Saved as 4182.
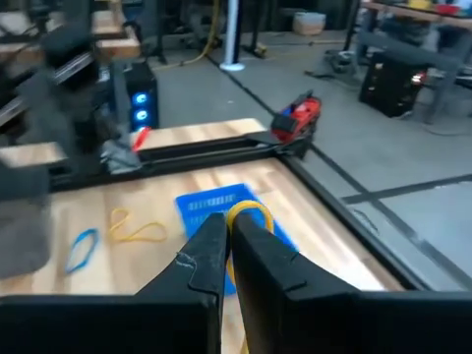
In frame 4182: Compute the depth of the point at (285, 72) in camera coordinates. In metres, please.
The depth of the point at (285, 72) is 3.98 metres.
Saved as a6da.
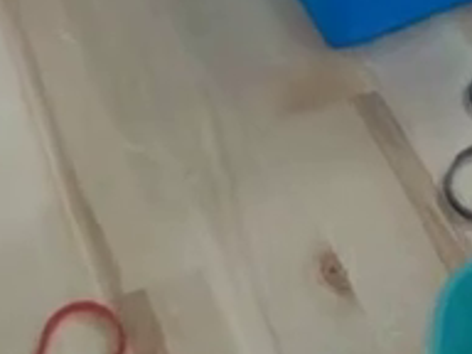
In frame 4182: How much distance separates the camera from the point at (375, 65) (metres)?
Seen from the camera, the point at (375, 65) lies at a depth of 3.18 metres.
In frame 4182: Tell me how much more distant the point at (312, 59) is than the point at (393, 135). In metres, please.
Measured from the camera, the point at (312, 59) sits behind the point at (393, 135) by 1.80 metres.
